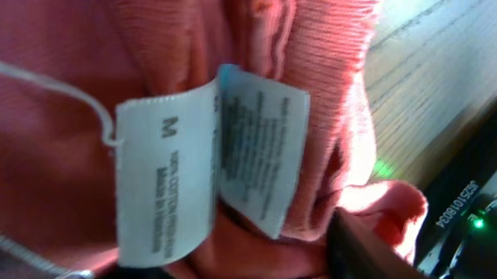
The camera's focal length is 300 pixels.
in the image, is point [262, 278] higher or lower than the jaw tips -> lower
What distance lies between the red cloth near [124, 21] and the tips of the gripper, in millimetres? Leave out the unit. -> 69
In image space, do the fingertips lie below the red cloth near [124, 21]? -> yes
